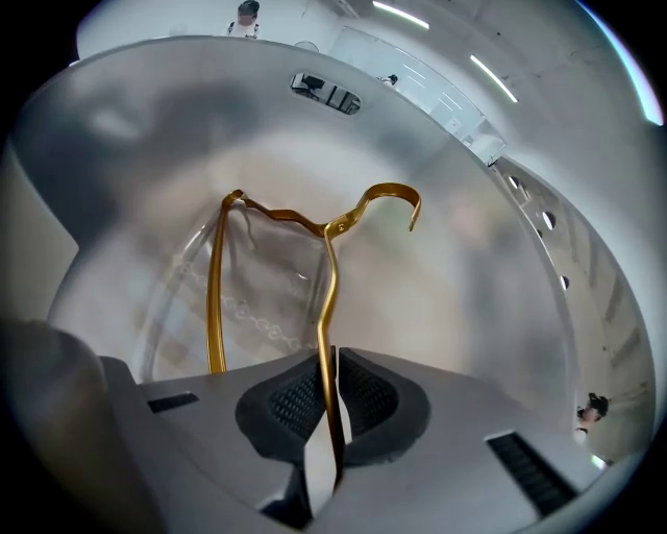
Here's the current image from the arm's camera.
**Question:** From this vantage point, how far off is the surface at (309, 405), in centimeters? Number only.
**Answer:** 7

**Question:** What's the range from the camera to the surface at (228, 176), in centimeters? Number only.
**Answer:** 29

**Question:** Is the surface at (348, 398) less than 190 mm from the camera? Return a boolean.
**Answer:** True

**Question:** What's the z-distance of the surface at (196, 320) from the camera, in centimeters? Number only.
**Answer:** 17

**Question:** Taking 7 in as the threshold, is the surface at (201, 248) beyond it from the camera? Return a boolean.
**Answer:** True

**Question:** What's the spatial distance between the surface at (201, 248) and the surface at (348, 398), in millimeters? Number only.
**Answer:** 287

